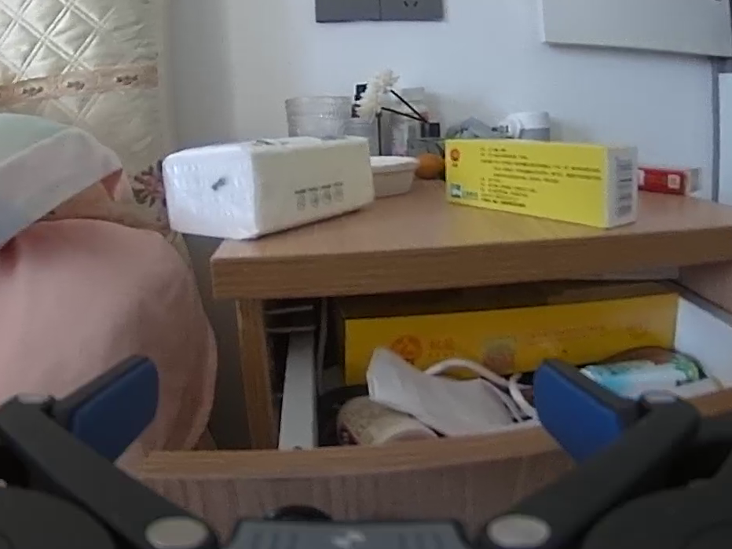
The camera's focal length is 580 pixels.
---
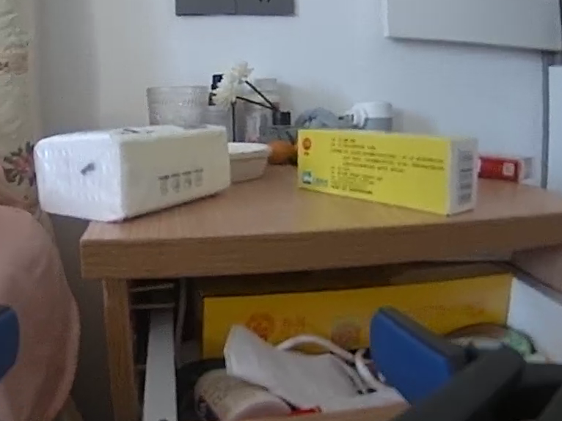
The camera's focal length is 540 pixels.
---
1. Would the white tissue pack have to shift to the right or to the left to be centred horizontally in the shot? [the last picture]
right
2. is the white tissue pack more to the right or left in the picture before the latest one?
left
